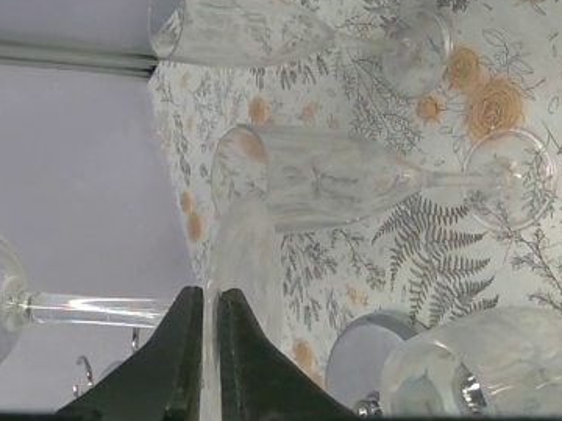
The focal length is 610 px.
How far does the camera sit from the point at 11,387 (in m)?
0.629

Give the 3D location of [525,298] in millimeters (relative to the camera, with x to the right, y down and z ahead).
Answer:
(158, 58, 408)

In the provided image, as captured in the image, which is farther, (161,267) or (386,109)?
(161,267)

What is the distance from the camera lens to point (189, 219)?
79.6 cm

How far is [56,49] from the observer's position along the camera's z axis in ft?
2.760

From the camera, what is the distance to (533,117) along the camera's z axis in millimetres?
401

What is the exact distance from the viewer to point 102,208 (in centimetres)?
79.3

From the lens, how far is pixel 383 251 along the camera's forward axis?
1.674 feet

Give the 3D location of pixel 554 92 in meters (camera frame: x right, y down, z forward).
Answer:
(0.167, -0.072, 0.389)

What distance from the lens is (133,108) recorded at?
0.900 meters

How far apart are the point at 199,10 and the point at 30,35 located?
0.570 m

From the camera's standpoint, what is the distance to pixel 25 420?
3.2 centimetres

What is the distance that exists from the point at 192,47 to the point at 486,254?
242mm

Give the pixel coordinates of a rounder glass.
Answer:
(503, 362)

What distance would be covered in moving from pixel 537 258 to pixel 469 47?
15.3cm

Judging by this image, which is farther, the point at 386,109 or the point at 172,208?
the point at 172,208

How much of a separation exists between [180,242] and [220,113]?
205 mm

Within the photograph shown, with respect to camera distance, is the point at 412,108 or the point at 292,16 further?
the point at 412,108
